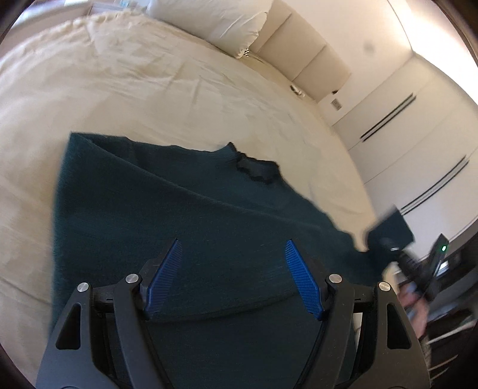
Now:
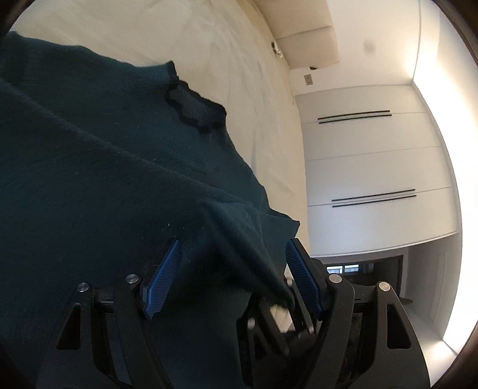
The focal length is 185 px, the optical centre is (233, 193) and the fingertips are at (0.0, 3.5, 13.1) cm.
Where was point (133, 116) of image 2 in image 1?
[223, 182]
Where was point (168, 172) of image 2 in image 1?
[254, 212]
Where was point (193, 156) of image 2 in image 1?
[266, 201]
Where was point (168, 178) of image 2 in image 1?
[255, 216]
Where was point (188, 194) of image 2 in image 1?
[272, 224]
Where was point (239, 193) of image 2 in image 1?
[307, 220]
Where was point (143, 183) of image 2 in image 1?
[241, 219]
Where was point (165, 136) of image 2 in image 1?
[246, 190]
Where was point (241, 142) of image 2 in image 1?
[299, 184]
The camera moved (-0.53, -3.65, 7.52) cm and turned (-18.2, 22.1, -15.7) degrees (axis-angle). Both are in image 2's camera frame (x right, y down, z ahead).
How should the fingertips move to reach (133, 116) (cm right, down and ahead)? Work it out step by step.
In image 1: (223, 182)
Lens distortion: too large to triangulate
Estimated depth ≈ 11.1 cm
Right of the camera ≈ -7.2 cm
Down from the camera ≈ -5.6 cm
From the fingertips = (right, down, depth) - fingertips = (-7.2, -5.6, 11.1) - (0.0, 3.5, 13.1) = (-7.2, -9.1, -2.0) cm
Between the fingers? no
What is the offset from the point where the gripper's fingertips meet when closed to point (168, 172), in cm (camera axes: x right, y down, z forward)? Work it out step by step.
In image 1: (254, 212)
Lens distortion: small
With the camera's turn undone = (254, 212) rotated by (18.2, -22.1, 15.7) degrees = (183, 147)
Parallax in y = 147 - 172 = -25 px
Pixels from centre = 147 - 193 = -46 px
Depth = (focal length * move down - pixels from centre * move ahead) / parallax = (185 * (-3.65) - (-46) * 7.52) / (-25) = (-675.25 - (-345.92)) / (-25) = -329.33 / (-25) = 13.2 cm
Right of the camera ≈ -4.9 cm
Down from the camera ≈ -1.6 cm
From the fingertips = (right, down, depth) - fingertips = (-4.9, -1.6, 13.2) - (0.0, 3.5, 13.1) = (-4.9, -5.1, 0.1) cm
Between the fingers? no
